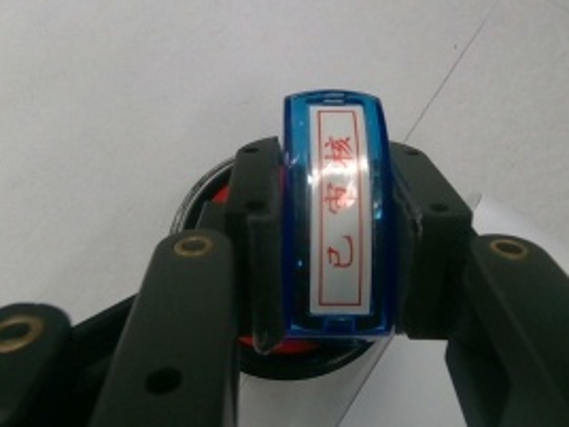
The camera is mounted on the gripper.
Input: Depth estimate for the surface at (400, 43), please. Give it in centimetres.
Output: Around 17.4 centimetres.
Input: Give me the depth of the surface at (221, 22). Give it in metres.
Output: Around 0.171 metres.
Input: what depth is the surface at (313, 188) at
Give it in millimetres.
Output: Around 97 millimetres.
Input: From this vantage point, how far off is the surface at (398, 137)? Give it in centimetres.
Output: Around 16.1 centimetres.
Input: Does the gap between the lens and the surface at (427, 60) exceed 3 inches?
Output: Yes.
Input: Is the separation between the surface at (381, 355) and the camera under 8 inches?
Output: Yes.
